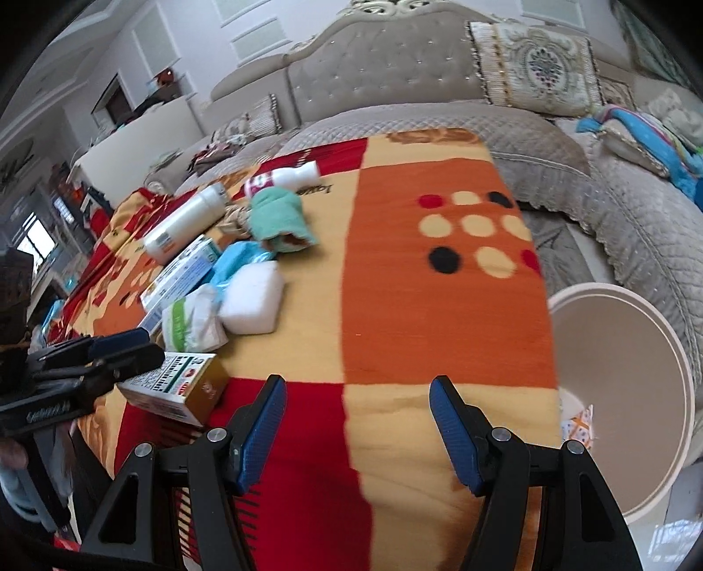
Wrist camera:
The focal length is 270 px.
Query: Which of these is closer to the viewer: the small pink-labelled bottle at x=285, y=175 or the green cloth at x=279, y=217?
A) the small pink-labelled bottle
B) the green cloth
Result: B
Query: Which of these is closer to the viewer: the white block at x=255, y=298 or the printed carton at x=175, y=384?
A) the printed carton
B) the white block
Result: A
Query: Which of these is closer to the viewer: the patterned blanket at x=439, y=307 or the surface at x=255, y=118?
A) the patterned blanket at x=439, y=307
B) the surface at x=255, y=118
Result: A
